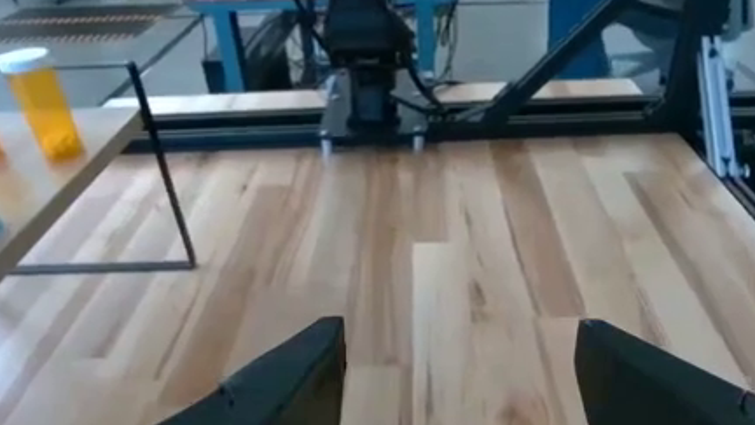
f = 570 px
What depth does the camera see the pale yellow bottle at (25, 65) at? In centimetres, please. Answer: The camera is separated from the pale yellow bottle at (25, 65) by 31.7 centimetres.
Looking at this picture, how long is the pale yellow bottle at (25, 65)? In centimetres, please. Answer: The maximum extent of the pale yellow bottle at (25, 65) is roughly 6.4 centimetres.
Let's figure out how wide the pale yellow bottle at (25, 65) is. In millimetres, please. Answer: The breadth of the pale yellow bottle at (25, 65) is about 24 millimetres.
